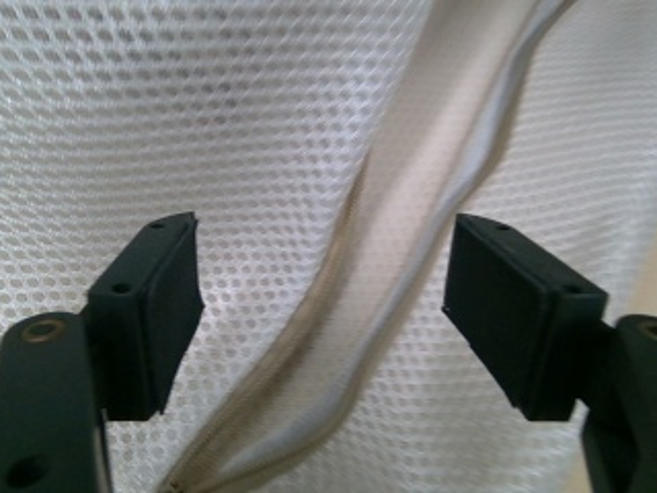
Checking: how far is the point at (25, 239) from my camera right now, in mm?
122 millimetres.
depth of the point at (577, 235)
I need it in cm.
16.4 centimetres.
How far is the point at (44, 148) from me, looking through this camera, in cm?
11.9 centimetres.
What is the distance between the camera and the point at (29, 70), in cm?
11.2 centimetres.
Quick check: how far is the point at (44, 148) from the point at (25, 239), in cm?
2.7 centimetres.
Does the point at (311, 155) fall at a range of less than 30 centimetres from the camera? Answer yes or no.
Yes.
